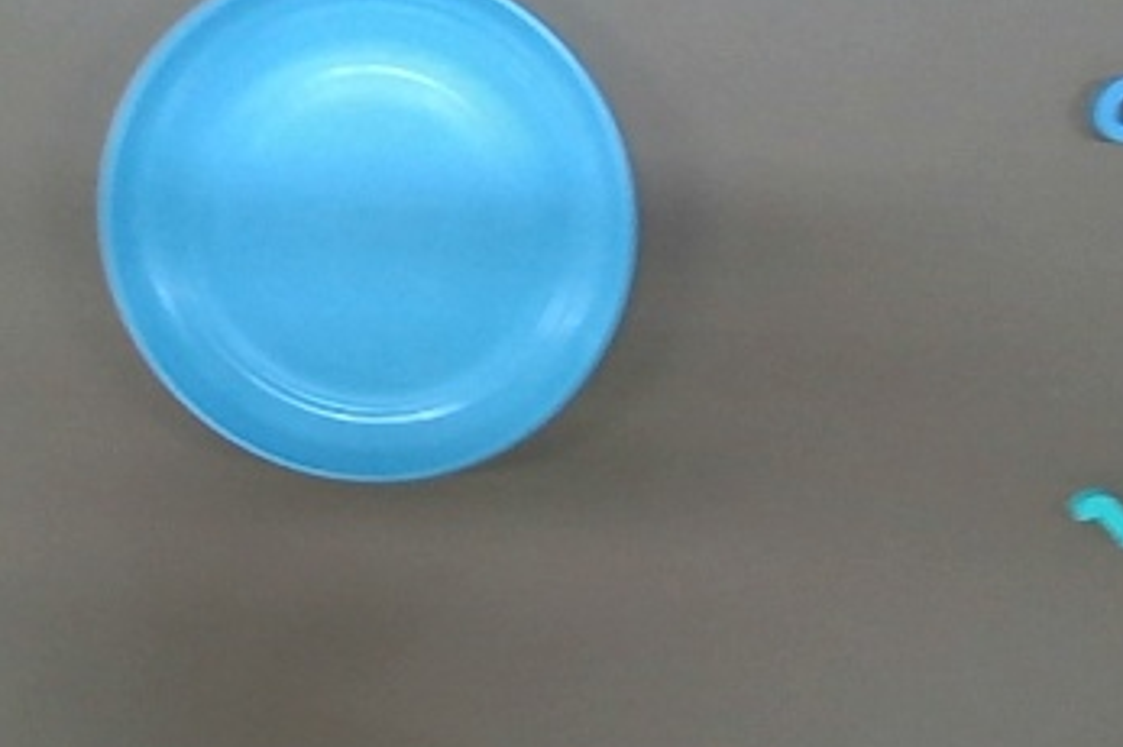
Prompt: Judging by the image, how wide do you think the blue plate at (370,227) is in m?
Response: Approximately 0.20 meters

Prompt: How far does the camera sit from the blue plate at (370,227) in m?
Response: Approximately 0.49 meters

